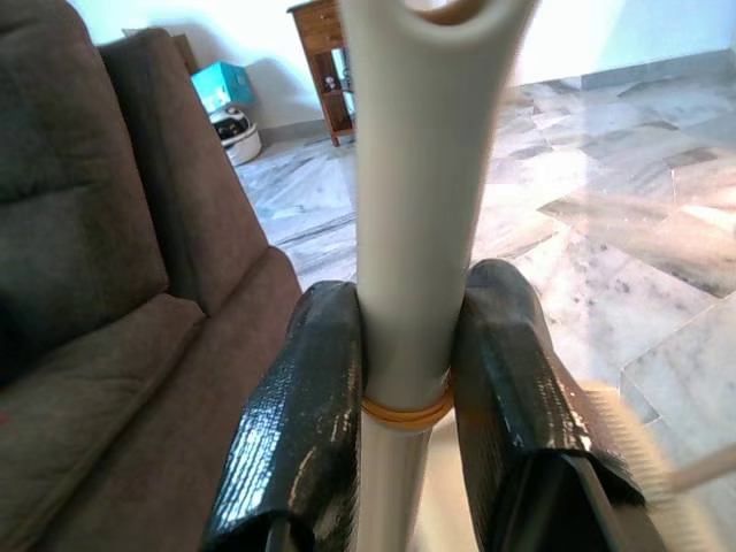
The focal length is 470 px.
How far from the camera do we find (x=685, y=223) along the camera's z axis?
1200mm

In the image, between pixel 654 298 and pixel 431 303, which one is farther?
pixel 654 298

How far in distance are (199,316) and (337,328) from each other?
61.3 cm

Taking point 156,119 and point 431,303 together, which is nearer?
point 431,303

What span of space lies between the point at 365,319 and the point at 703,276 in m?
1.214

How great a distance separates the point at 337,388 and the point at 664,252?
4.246 ft

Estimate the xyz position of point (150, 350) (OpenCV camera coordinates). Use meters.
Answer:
(-0.265, 0.092, 0.559)

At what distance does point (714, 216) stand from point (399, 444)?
1.402 meters

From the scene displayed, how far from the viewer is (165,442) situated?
56.3 cm

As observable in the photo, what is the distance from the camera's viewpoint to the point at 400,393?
9.5 centimetres

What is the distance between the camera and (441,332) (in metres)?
0.088

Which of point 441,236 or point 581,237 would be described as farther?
point 581,237

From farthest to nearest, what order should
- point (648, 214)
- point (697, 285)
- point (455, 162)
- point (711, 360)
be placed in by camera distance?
1. point (648, 214)
2. point (697, 285)
3. point (711, 360)
4. point (455, 162)

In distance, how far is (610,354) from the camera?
0.948m

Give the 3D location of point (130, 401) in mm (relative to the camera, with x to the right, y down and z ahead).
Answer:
(-269, 144, 522)

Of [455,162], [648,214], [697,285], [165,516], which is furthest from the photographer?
[648,214]

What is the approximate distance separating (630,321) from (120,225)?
0.978 m

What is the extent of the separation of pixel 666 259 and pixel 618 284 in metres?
0.144

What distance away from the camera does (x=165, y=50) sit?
23.30 inches

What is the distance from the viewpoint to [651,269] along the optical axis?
43.45 inches

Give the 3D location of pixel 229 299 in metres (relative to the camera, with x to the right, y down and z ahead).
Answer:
(-0.212, 0.039, 0.699)

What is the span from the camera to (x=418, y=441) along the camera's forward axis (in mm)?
110

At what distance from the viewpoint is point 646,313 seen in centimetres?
100.5
